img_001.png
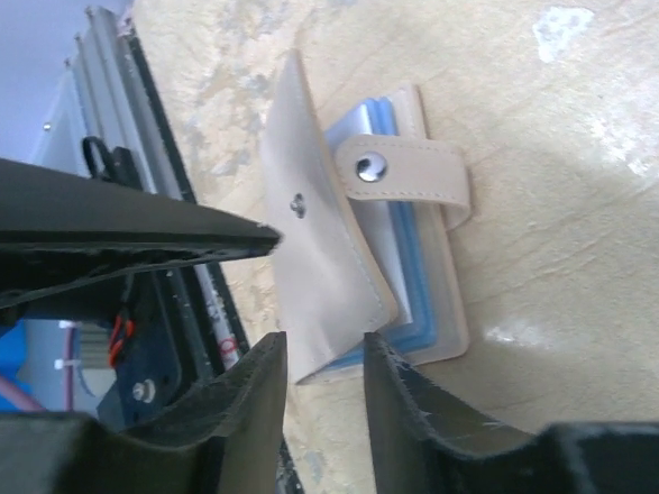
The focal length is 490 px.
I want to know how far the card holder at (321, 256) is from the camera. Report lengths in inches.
Around 6.5 inches
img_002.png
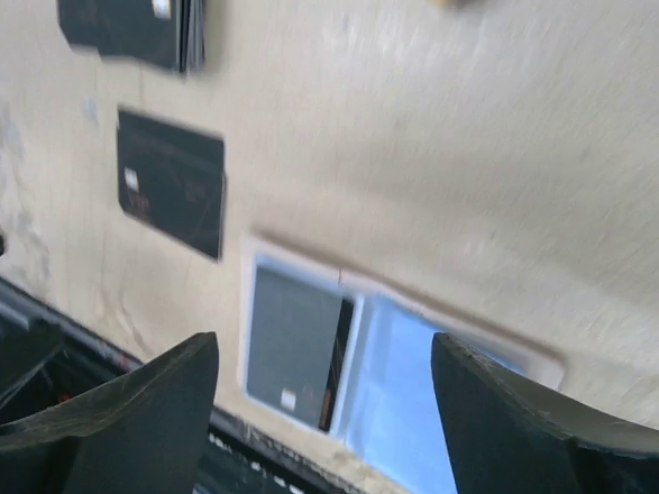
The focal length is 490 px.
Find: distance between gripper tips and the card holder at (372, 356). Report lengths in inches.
Around 3.6 inches
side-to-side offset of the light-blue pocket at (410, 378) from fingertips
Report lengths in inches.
Right 1.5 inches
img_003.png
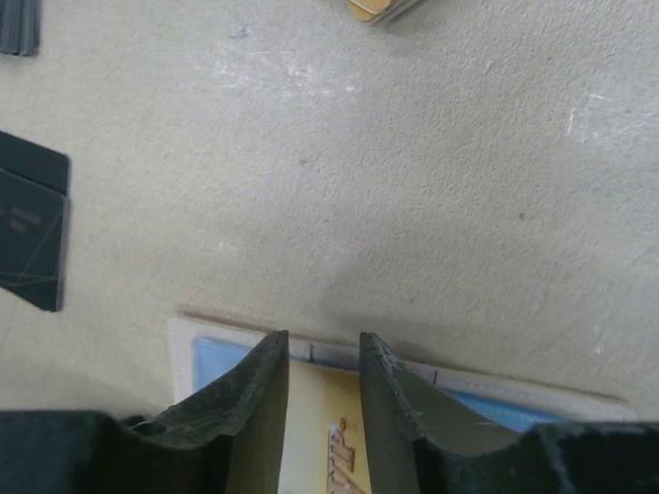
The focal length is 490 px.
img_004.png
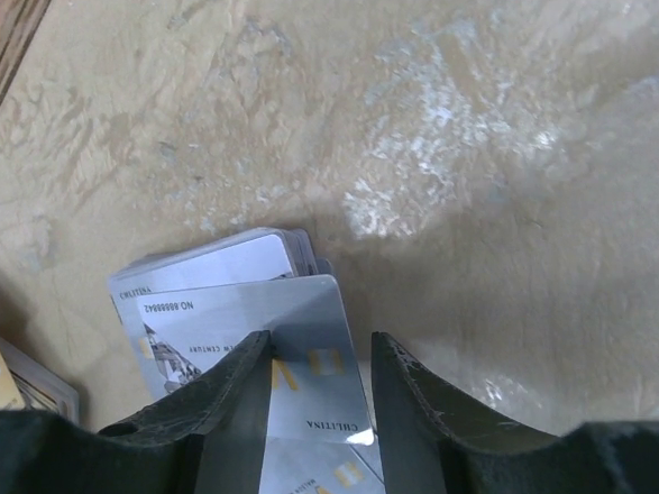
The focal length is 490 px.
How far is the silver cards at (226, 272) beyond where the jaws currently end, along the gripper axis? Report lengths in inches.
Around 0.8 inches
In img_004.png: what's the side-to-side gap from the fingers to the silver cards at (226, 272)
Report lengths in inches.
Left 1.2 inches
